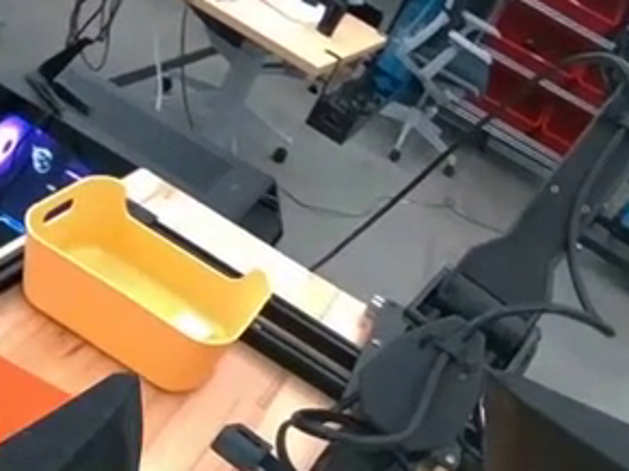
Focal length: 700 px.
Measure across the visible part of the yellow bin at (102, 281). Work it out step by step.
Actual span ≈ 21.3 cm
Opposite edges: (28, 211), (229, 342)
Span in pixels = √((229 - 28)² + (342 - 211)²) = 240 px
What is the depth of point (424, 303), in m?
0.461
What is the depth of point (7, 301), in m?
0.596
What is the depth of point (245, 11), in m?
1.823
